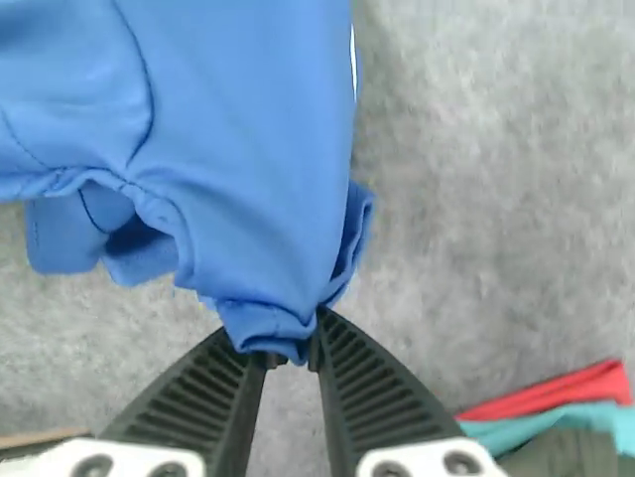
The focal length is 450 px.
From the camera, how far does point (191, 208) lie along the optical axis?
115 millimetres

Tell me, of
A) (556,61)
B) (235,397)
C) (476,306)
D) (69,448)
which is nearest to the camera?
(69,448)

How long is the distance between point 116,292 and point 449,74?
0.211 m

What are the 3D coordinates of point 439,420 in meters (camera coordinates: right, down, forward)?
(0.021, 0.035, 0.086)

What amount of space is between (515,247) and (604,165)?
6.7 cm

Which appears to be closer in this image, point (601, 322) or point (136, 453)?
point (136, 453)

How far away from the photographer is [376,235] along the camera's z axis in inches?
9.84

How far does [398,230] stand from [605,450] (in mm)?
166

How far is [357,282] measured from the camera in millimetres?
256

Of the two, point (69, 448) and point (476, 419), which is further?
point (476, 419)

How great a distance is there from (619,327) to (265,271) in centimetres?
26.5

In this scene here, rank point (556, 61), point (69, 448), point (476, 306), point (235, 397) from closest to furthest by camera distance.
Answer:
point (69, 448) < point (235, 397) < point (556, 61) < point (476, 306)

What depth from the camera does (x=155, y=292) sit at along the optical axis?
0.805 feet

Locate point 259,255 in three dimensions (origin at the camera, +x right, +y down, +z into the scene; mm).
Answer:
(-18, 4, 118)

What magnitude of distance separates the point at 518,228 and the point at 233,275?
19.7 centimetres

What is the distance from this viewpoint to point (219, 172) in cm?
11.9

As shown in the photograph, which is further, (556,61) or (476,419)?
(476,419)

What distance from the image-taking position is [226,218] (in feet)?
0.383

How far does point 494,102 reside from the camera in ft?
0.778

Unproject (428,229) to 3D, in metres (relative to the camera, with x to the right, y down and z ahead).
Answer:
(0.057, -0.006, 0.252)

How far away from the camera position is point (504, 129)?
0.792ft

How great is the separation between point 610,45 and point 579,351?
0.592 ft

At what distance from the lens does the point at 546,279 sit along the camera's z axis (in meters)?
0.269
